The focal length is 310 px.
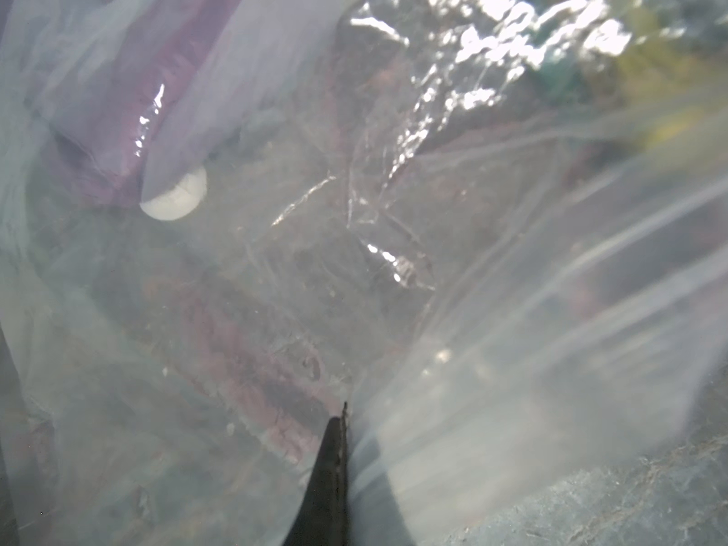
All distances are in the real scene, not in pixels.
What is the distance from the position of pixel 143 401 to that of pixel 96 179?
167mm

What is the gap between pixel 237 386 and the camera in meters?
0.201

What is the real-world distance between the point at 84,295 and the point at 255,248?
129mm

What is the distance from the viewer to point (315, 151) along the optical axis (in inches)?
9.31

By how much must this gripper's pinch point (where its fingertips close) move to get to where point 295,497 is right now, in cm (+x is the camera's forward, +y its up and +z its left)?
(9.3, -8.1, 3.6)

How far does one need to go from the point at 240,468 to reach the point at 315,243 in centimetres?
14.6

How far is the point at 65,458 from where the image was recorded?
7.40 inches

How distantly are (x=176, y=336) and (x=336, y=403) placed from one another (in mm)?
119

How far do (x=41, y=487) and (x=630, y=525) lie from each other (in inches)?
14.23

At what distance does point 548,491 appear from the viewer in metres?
0.195

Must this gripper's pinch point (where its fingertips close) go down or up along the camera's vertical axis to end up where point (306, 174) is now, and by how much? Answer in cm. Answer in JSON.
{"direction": "up", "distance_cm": 12.0}

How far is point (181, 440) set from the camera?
19.3 cm

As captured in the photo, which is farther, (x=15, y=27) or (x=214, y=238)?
(x=15, y=27)

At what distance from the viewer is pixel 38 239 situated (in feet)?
0.710

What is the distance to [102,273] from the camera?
0.700 feet

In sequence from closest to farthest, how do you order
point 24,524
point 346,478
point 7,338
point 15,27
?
point 346,478
point 24,524
point 7,338
point 15,27

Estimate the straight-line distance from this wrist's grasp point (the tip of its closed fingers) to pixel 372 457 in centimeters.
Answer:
11.9

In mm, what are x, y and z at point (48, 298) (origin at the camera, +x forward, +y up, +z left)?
(208, -18, 232)

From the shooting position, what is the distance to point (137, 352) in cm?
20.3

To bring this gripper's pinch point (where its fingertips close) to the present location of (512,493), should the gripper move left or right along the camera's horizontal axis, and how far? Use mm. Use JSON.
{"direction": "right", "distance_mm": 95}

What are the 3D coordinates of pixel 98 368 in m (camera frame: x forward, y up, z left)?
(0.200, -0.062, 0.183)

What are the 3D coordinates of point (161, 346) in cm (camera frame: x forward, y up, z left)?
(20.4, -4.8, 14.1)

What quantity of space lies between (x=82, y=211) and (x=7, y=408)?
0.446 ft

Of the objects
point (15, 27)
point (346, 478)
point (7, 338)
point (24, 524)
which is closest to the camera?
point (346, 478)

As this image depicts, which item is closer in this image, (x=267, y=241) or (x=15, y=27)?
(x=267, y=241)

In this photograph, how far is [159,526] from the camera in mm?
183

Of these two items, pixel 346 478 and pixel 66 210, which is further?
pixel 66 210
